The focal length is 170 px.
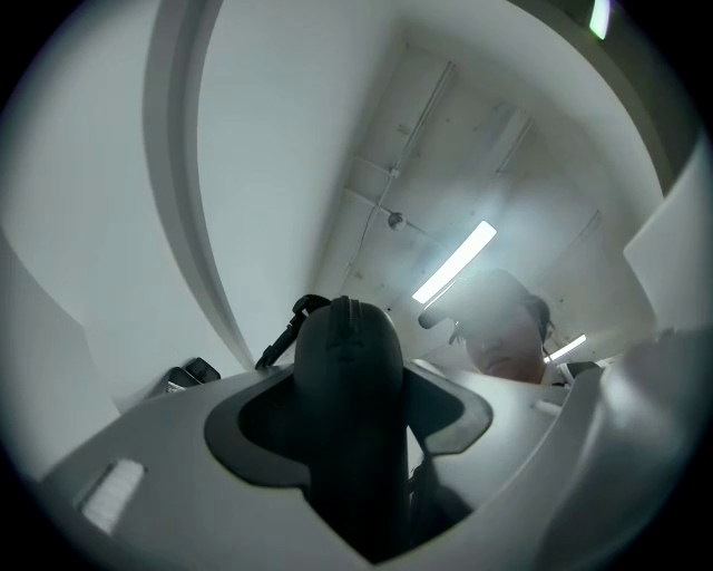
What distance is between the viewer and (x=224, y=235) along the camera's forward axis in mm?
758

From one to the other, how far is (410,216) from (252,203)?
1783mm

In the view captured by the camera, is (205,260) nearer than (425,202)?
Yes

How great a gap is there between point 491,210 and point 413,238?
3.436 ft

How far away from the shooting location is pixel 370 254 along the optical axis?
241.3cm

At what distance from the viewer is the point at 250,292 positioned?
1.303 meters

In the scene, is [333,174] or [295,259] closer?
[333,174]

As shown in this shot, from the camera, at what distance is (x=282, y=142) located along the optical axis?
71.6 cm

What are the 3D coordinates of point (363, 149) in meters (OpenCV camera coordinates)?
(0.111, -1.418, 1.532)

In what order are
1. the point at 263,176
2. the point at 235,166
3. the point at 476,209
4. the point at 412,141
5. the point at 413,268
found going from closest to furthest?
the point at 235,166 → the point at 263,176 → the point at 412,141 → the point at 476,209 → the point at 413,268

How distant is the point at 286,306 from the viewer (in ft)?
7.545

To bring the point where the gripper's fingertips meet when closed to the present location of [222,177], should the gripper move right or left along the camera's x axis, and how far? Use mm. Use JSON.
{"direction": "left", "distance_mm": 580}

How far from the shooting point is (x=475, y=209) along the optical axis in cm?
166.7

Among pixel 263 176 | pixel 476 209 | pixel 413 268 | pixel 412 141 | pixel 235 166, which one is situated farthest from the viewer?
pixel 413 268

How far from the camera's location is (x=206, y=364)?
1194mm

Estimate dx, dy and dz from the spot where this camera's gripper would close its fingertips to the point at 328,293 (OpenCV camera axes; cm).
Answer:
(-49.3, 18.0, 306.4)

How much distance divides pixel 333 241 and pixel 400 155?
4.673ft

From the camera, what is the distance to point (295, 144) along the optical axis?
2.652 ft

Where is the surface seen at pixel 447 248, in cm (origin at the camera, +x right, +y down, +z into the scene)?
(123.0, -44.0, 200.9)

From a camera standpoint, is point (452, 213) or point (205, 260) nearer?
point (205, 260)

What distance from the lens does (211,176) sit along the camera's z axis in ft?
1.632

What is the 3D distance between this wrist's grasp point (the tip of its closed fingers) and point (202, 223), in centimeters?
94.8

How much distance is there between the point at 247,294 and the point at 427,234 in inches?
81.08

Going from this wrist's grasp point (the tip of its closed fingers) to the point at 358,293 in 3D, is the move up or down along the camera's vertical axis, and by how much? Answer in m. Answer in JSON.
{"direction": "down", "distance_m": 0.165}

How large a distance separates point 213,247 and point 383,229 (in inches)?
72.99

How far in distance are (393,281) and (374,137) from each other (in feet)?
6.329

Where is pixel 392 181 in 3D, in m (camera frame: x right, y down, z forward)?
(0.428, -1.097, 1.645)
